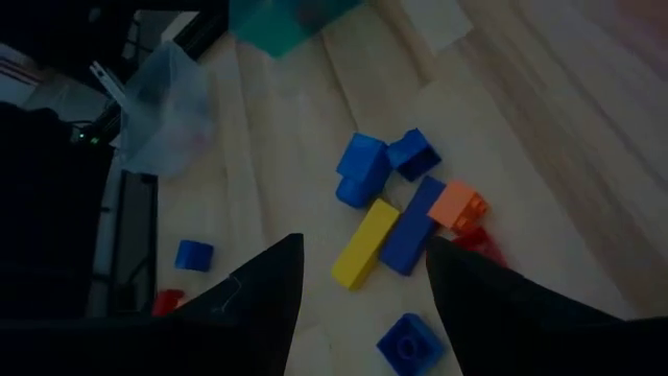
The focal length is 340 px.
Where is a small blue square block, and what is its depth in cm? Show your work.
Position in the image: (195, 252)
Opposite edges: (178, 253), (210, 259)
Size in the image = sqrt((210 - 178)^2 + (259 - 253)^2) = 33 px
Real size: about 3.6 cm
Distance from the camera = focal length * real size / size in the image = 340 * 3.6 / 33 = 37.1 cm
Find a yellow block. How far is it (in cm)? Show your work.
Position in the image: (358, 259)
Opposite edges: (341, 284), (391, 207)
Size in the image = sqrt((391 - 341)^2 + (284 - 207)^2) = 92 px
Real size: about 7.4 cm
Distance from the camera = focal length * real size / size in the image = 340 * 7.4 / 92 = 27.3 cm
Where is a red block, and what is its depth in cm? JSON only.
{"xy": [476, 241], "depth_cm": 21.9}
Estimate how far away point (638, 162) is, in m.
0.202
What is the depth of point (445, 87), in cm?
29.3
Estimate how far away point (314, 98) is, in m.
0.382
